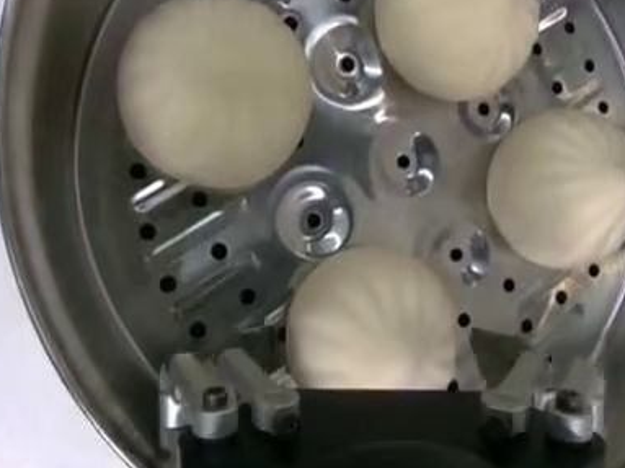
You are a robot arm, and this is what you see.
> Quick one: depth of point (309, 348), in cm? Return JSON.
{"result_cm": 23.3}
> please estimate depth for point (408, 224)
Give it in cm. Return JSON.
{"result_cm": 24.5}
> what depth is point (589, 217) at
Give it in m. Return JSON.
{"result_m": 0.214}
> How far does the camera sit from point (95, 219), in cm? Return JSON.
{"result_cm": 21.0}
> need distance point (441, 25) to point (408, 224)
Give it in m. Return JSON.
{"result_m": 0.088}
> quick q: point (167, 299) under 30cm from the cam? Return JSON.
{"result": true}
